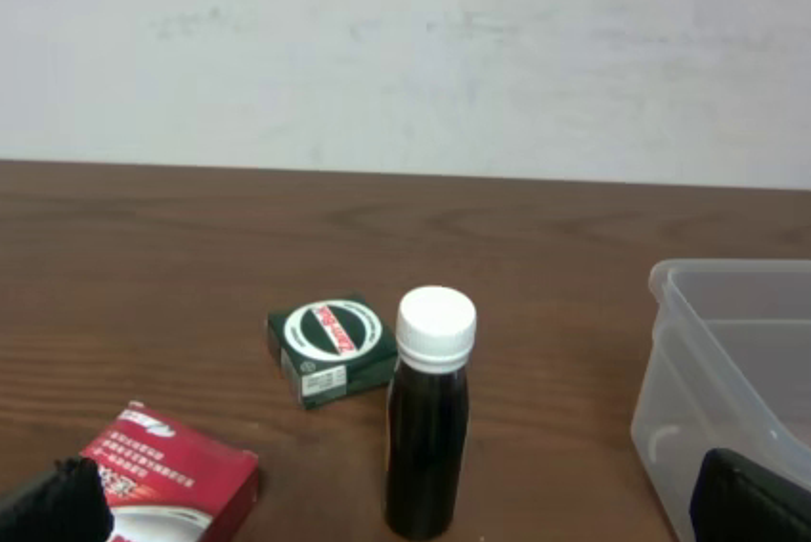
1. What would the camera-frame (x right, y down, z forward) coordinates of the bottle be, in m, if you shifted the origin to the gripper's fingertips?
(0.018, 0.017, 0.140)
